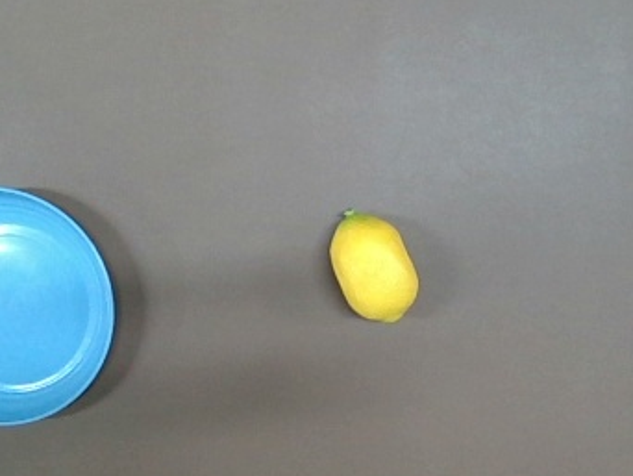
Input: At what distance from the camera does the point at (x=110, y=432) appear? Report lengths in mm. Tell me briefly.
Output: The distance between the lens and the point at (x=110, y=432) is 617 mm.
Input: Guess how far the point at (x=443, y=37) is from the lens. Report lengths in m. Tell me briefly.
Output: The depth of the point at (x=443, y=37) is 0.571 m.
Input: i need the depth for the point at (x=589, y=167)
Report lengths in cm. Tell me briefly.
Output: In this image, the depth of the point at (x=589, y=167) is roughly 56.9 cm.
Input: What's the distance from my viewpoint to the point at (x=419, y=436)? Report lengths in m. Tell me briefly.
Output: The depth of the point at (x=419, y=436) is 0.596 m.
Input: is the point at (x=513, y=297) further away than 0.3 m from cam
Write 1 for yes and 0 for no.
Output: 1
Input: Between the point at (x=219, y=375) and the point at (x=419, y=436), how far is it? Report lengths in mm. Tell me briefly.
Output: The estimated distance from the point at (x=219, y=375) to the point at (x=419, y=436) is 176 mm.
